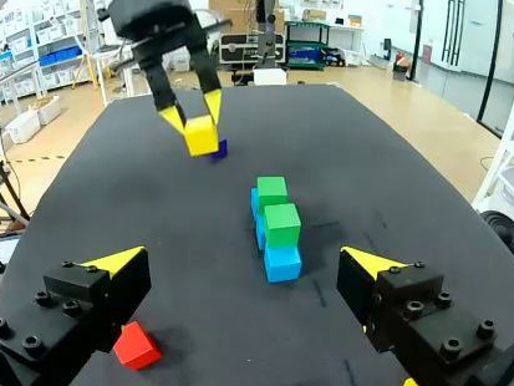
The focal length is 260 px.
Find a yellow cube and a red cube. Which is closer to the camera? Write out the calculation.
Yellow cube: at (199, 130), depth ≈ 26.4 cm
Red cube: at (136, 349), depth ≈ 14.7 cm
Comparison: 14.7 < 26.4
Answer: red cube
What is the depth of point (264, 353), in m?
0.176
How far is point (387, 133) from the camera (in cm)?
50.3
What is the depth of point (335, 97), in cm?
67.0
